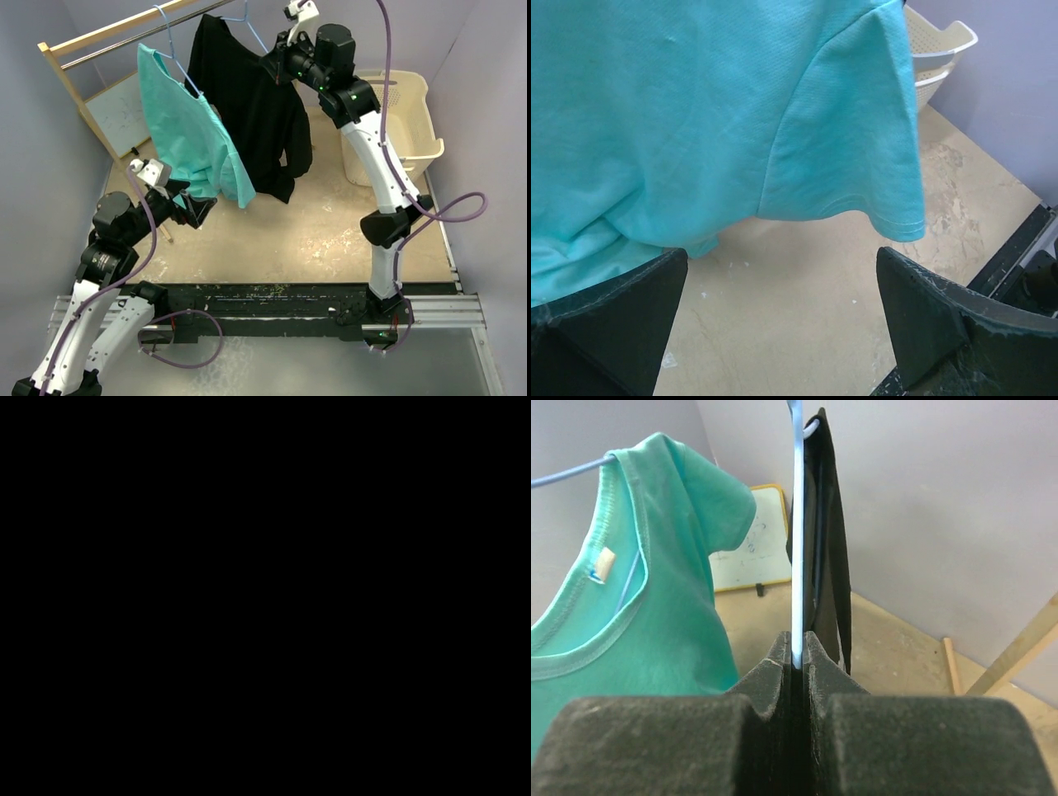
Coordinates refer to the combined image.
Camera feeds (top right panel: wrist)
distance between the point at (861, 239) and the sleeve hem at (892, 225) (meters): 0.337
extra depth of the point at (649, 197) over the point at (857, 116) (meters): 0.134
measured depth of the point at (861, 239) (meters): 0.528
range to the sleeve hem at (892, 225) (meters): 0.198
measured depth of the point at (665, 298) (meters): 0.123
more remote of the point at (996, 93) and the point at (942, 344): point at (996, 93)
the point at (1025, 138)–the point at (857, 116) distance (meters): 0.726
